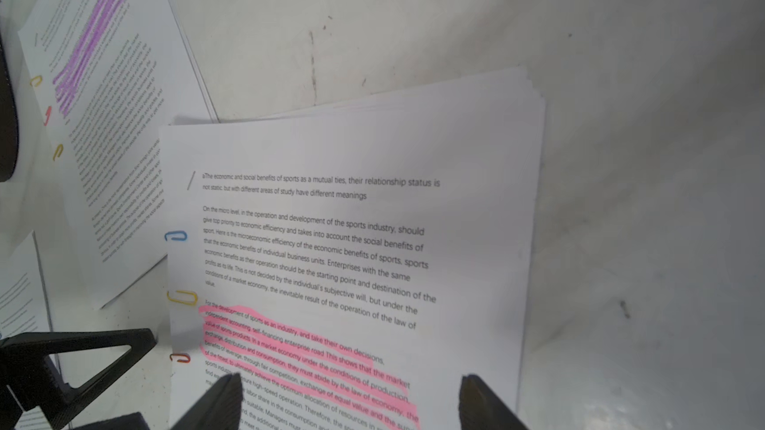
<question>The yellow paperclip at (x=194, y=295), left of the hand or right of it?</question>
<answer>left</answer>
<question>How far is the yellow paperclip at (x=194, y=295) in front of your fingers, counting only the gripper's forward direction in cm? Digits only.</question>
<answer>10.2</answer>
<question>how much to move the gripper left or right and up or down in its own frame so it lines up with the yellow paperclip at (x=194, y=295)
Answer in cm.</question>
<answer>11.0 to the left; 4.9 down</answer>
